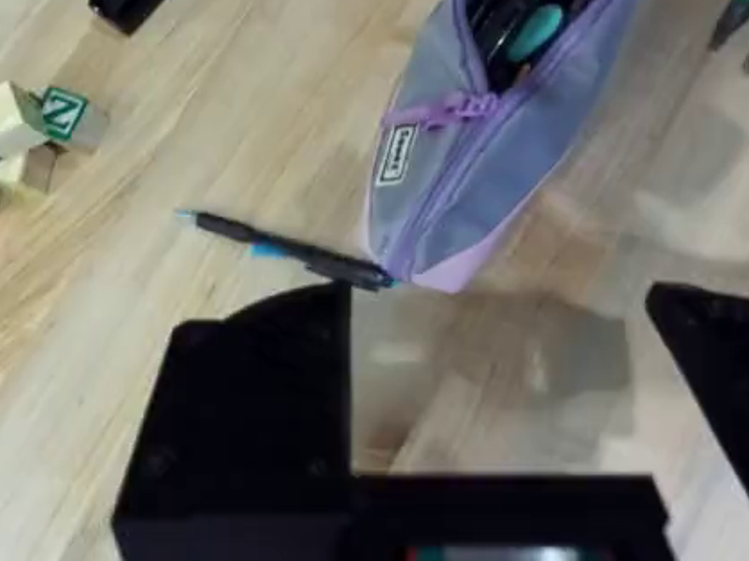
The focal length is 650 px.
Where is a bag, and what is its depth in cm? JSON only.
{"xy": [475, 142], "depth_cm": 31.2}
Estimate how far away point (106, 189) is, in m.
0.421
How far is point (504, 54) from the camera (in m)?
0.383
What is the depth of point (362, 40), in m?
0.426
